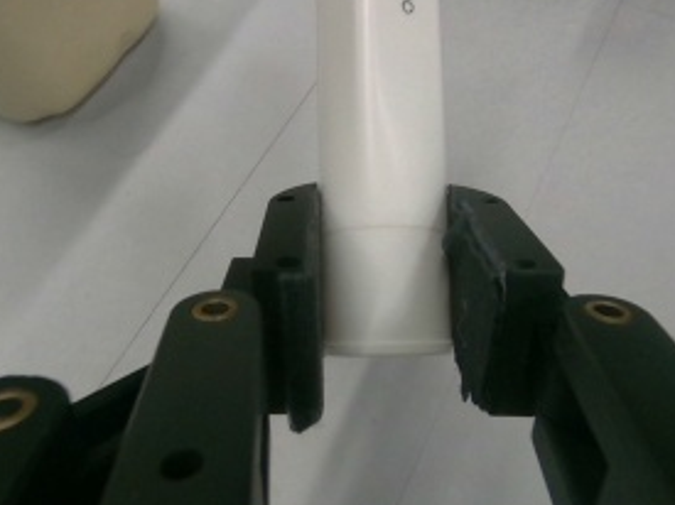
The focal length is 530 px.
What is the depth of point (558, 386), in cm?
7.9
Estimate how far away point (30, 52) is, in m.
0.163
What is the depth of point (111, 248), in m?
0.176
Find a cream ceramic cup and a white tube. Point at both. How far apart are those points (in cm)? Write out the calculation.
Cream ceramic cup: pixel (15, 47), depth ≈ 15.8 cm
White tube: pixel (379, 77), depth ≈ 10.0 cm
Difference in the image plane ≈ 11.0 cm
Depth difference = 15.8 - 10.0 = 5.8 cm
Straight-line distance = sqrt(difference in the image plane^2 + depth difference^2) = sqrt(11.0^2 + 5.8^2) = 12.4 cm
